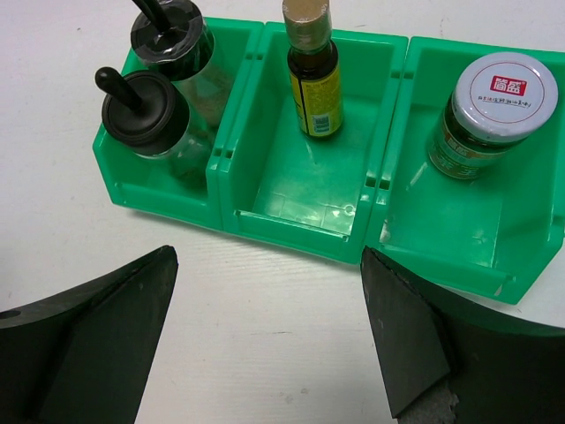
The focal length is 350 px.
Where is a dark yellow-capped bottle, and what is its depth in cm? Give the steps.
Position in the image: (312, 53)
Opposite edges: (290, 70), (338, 65)
Apparent span = sqrt((338 - 290)^2 + (70 - 65)^2) = 48 px
Physical span ≈ 3.4 cm
Depth = focal length * physical span / apparent span = 350 * 3.4 / 48 = 24.8 cm
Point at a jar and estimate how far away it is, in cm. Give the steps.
Position in the image: (505, 96)
Opposite edges: (459, 79), (515, 145)
Apparent span = sqrt((515 - 459)^2 + (145 - 79)^2) = 87 px
Physical span ≈ 5.8 cm
Depth = focal length * physical span / apparent span = 350 * 5.8 / 87 = 23.3 cm
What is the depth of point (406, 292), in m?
0.096
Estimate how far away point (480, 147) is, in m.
0.241
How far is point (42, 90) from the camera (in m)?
0.423
